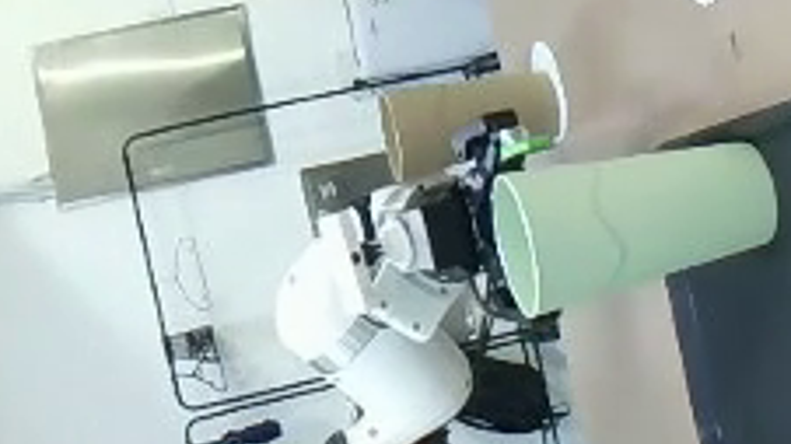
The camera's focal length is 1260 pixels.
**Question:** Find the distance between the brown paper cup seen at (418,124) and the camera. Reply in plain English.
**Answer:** The camera is 111.3 cm from the brown paper cup seen at (418,124).

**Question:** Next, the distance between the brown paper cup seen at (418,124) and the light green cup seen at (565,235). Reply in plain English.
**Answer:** About 44.0 cm, straight-line.

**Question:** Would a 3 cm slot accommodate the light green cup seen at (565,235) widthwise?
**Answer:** No.

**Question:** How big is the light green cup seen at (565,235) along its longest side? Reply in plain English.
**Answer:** I'd put the light green cup seen at (565,235) at 16.9 cm.

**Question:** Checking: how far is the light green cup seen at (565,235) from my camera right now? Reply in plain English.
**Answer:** Close to 70.2 cm.

